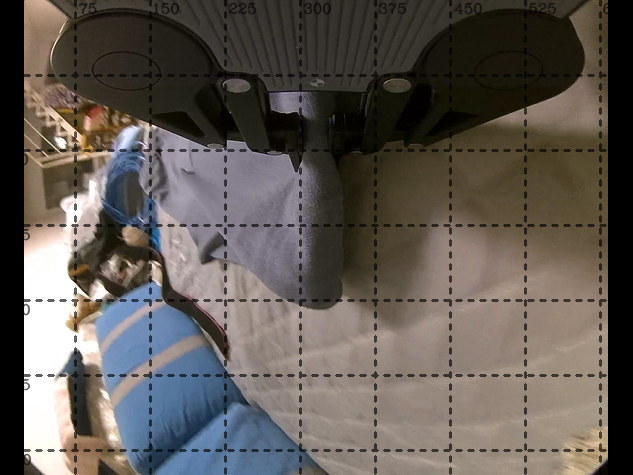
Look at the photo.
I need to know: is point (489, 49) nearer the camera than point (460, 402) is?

Yes.

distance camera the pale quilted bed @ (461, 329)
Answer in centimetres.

12.3

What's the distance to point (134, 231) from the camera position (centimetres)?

79.8

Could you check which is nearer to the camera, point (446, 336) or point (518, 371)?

point (518, 371)

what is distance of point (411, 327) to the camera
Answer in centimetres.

14.8

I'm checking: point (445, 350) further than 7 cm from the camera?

Yes.

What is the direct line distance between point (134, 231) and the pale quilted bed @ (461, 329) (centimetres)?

98.5

